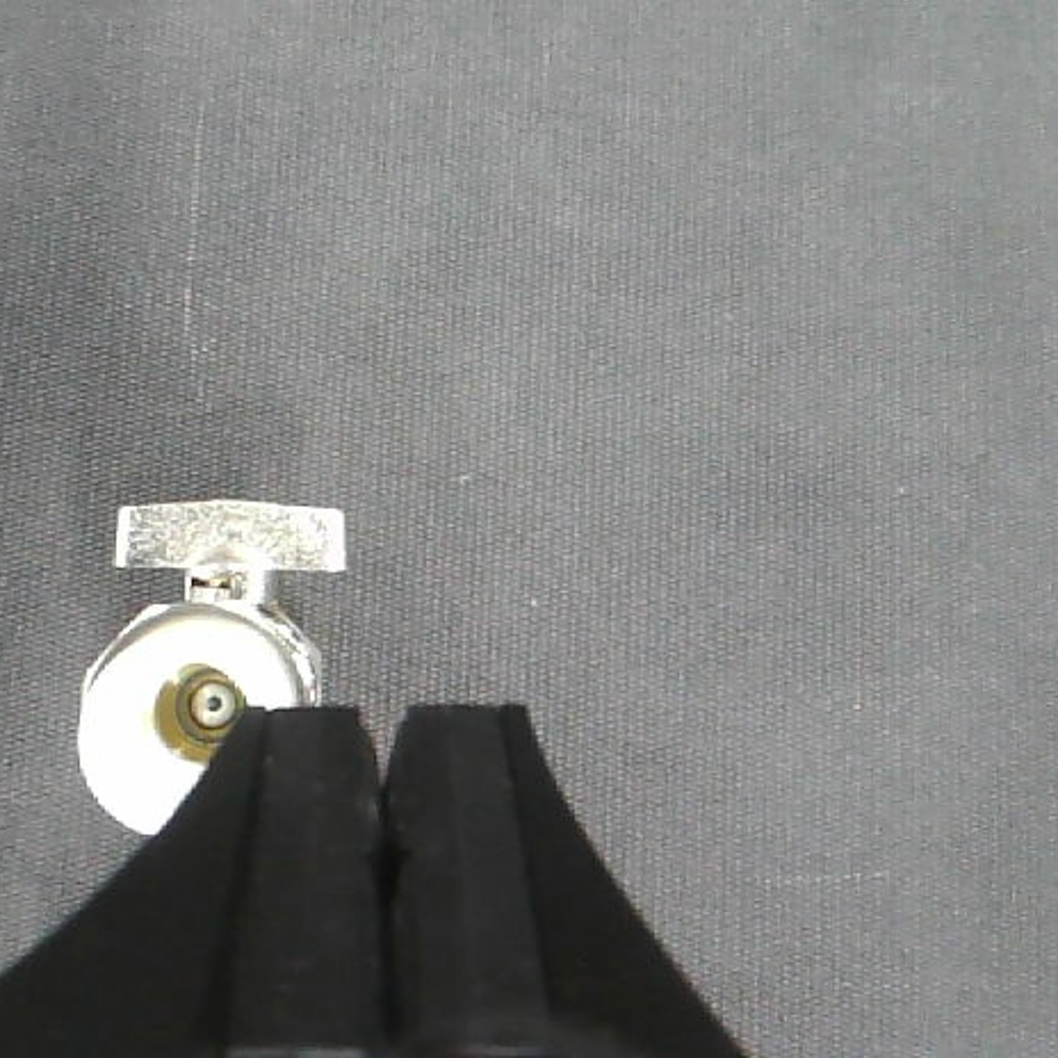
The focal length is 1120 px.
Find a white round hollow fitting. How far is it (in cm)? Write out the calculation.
Position in the image: (190, 664)
Edges: (85, 774), (280, 616)
Size in pixels = √((280 − 85)² + (774 − 616)²) = 251 px
Physical size ≈ 4.2 cm
Depth = focal length × physical size / size in pixels = 1120 × 4.2 / 251 = 18.7 cm
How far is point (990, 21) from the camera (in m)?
0.299
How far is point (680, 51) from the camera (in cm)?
29.6
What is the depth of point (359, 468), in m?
0.284
